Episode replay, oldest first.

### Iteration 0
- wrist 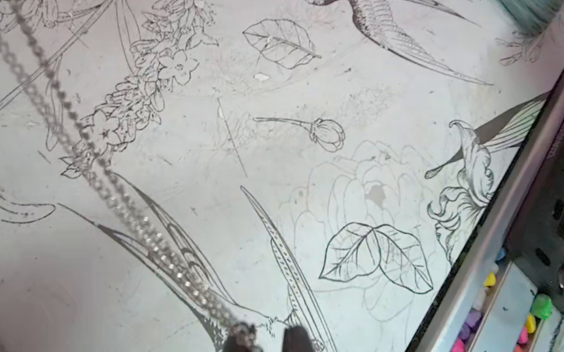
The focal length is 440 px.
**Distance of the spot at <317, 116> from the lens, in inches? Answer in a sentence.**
In this image, the depth of the spot at <317, 116> is roughly 10.1 inches.

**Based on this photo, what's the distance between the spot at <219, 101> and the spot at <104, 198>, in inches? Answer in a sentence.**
The distance from the spot at <219, 101> to the spot at <104, 198> is 2.9 inches.


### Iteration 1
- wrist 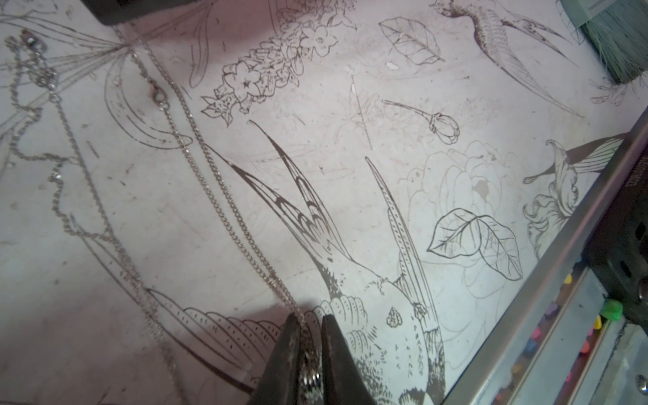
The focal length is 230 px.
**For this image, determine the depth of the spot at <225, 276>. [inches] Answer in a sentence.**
The distance between the camera and the spot at <225, 276> comes out to 3.8 inches.

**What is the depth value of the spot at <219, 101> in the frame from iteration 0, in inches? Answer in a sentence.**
The spot at <219, 101> in the frame from iteration 0 appears at a camera distance of 9.4 inches.

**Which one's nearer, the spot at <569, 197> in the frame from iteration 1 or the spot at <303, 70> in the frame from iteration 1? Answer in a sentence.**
Comparing the spot at <569, 197> in the frame from iteration 1 and the spot at <303, 70> in the frame from iteration 1, the smaller distance from the camera belongs to the spot at <303, 70> in the frame from iteration 1.

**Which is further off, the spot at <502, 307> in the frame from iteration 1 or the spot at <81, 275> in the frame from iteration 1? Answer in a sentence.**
In terms of distance to the camera, between the spot at <502, 307> in the frame from iteration 1 and the spot at <81, 275> in the frame from iteration 1 the larger belongs to the spot at <502, 307> in the frame from iteration 1.

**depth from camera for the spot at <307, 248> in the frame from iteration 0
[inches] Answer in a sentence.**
The spot at <307, 248> in the frame from iteration 0 lies at roughly 9.2 inches from the camera.

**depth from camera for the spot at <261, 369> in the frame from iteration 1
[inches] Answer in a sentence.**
The camera sees the spot at <261, 369> in the frame from iteration 1 at a depth of 3.7 inches.

